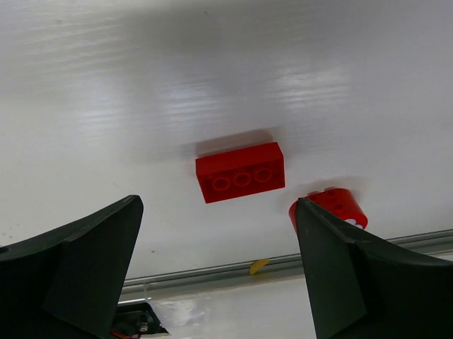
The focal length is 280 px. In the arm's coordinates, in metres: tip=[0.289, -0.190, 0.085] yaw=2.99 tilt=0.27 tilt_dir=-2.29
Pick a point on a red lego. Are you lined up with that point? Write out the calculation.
Red lego: at (252, 169)
Spot straight below the gripper: (204, 136)
Gap right in the image ~ 0.032 m
Gap up in the image ~ -0.018 m
Image right, in the arm's axes = (cos(yaw), sin(yaw)) = (cos(2.99), sin(2.99)) = (-0.989, 0.151)
Image up, in the arm's axes = (-sin(yaw), cos(yaw)) = (-0.151, -0.989)
Move = gap right * image right + gap up * image up = 0.032 * (-0.989, 0.151) + (-0.018) * (-0.151, -0.989) = (-0.029, 0.023) m
Goal = tip + move = (0.289, -0.190) + (-0.029, 0.023) = (0.260, -0.167) m
Length of the move = sqrt((-0.029)**2 + 0.023**2) = 0.037 m
Lined up (within 0.02 m)? 0.037 >= 0.02, so no
